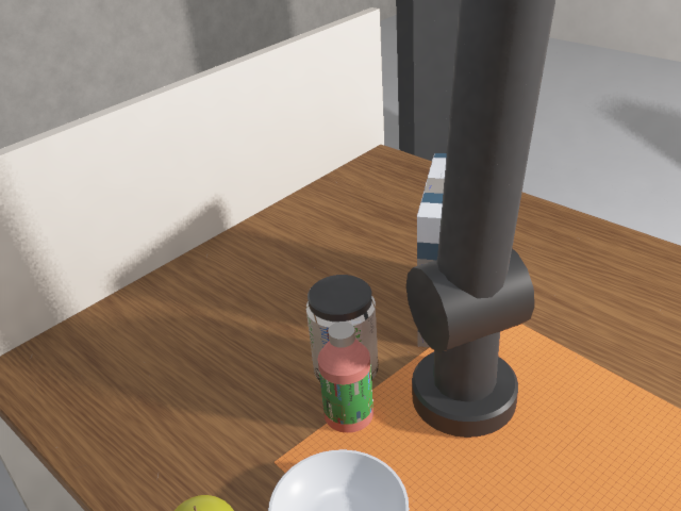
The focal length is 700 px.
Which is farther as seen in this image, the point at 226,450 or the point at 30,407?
the point at 30,407

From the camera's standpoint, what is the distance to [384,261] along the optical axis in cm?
113.2

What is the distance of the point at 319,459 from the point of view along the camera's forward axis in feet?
2.552

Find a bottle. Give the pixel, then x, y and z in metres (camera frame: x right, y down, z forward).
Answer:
(346, 380), at (0.007, 0.142, 0.794)

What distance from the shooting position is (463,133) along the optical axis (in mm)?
618

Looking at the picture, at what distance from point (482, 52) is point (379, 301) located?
21.27 inches

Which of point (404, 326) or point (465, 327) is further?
point (404, 326)

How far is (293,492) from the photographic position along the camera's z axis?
0.758 metres

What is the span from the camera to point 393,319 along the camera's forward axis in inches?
39.80

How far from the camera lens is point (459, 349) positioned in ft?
2.564

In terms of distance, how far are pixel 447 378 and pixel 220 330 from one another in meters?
0.362

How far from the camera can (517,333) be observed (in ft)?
3.175

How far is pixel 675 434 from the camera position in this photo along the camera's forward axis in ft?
2.652

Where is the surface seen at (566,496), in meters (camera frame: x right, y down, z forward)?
(0.243, 0.259, 0.751)

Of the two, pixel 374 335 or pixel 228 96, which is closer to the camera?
pixel 374 335

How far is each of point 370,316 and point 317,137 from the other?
0.572 metres

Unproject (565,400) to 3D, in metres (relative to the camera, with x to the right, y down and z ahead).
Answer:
(0.278, 0.179, 0.862)

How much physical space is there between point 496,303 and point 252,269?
1.656ft
